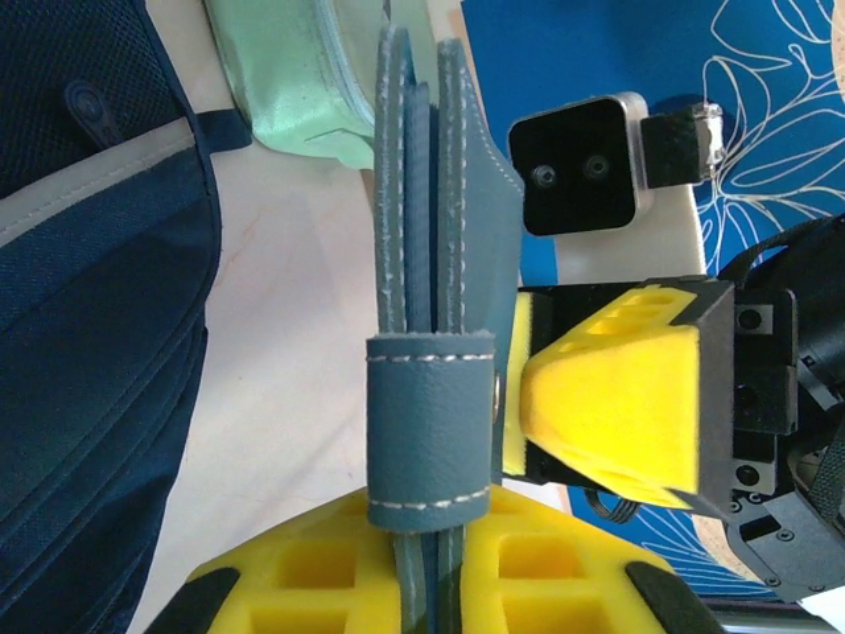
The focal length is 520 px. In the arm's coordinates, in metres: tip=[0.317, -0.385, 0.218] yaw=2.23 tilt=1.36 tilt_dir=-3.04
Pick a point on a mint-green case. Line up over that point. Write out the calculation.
Mint-green case: pixel (285, 91)
Where the gripper would land: (10, 537)
Offset right in the image ~ 0.088 m
Offset up in the image ~ 0.296 m
Image right, in the arm's axes = (cos(yaw), sin(yaw)) = (cos(2.23), sin(2.23)) = (-0.612, 0.790)
Image up, in the arm's axes = (-sin(yaw), cos(yaw)) = (-0.790, -0.612)
Move = offset right * image right + offset up * image up = 0.088 * (-0.612, 0.790) + 0.296 * (-0.790, -0.612) = (-0.288, -0.112) m
New position = tip + move = (0.317, -0.385) + (-0.288, -0.112) = (0.029, -0.497) m
Distance to move = sqrt((-0.288)**2 + (-0.112)**2) = 0.309 m
Already lined up (within 0.02 m)? 0.309 >= 0.02, so no
